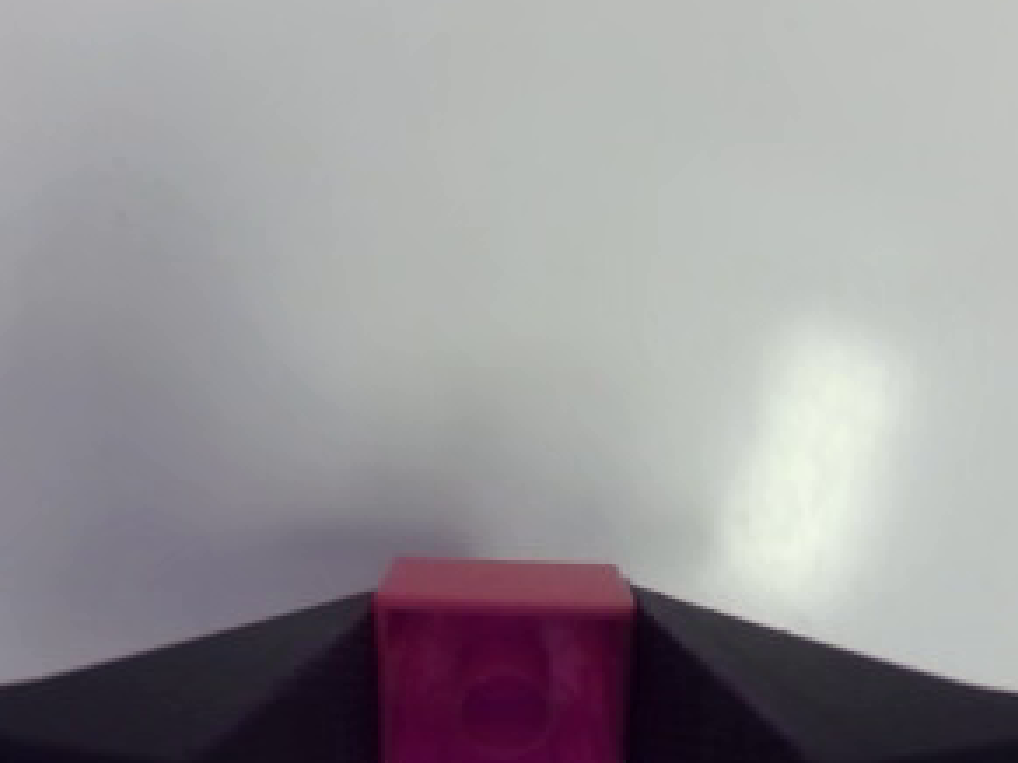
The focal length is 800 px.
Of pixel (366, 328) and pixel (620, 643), pixel (366, 328) is lower.
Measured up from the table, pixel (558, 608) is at 0.071m.
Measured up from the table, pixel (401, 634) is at 0.070m.
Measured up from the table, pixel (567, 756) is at 0.068m.
